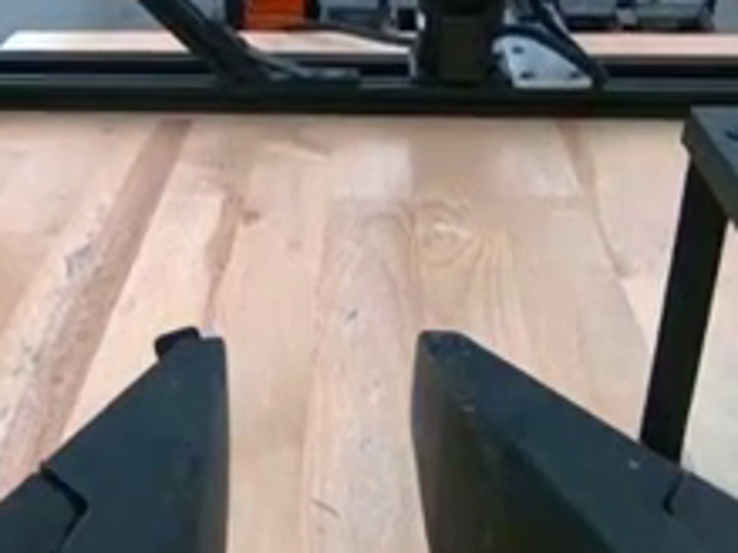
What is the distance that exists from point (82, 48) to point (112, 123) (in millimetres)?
115

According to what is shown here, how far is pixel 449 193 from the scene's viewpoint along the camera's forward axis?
61.7 centimetres

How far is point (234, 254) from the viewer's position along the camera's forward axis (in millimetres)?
547

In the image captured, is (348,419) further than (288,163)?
No

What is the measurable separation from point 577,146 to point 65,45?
1.268 ft

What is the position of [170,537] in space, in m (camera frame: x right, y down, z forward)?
(-0.012, 0.016, 0.066)

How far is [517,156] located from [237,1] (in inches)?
87.50

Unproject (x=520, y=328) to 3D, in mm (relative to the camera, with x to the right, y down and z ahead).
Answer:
(64, 22, 496)

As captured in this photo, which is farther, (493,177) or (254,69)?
(254,69)

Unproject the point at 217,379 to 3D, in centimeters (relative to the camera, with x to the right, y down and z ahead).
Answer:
(-1.3, 0.9, 9.3)

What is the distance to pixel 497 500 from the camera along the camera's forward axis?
0.281 feet

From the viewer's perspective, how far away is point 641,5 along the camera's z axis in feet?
7.33

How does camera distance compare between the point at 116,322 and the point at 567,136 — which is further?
the point at 567,136

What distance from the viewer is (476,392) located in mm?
93

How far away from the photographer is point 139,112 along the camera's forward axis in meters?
0.72

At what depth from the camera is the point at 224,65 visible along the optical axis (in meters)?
0.71

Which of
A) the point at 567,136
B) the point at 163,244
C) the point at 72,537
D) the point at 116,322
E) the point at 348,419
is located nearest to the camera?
the point at 72,537

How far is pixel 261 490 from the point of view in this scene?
1.301 feet

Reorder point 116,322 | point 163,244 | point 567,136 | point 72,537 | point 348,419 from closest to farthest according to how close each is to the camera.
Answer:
point 72,537 < point 348,419 < point 116,322 < point 163,244 < point 567,136

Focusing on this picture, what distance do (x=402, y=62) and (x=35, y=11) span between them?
2631 millimetres

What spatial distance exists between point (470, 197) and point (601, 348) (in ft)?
0.50

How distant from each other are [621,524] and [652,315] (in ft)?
1.49

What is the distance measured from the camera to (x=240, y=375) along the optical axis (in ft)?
1.50
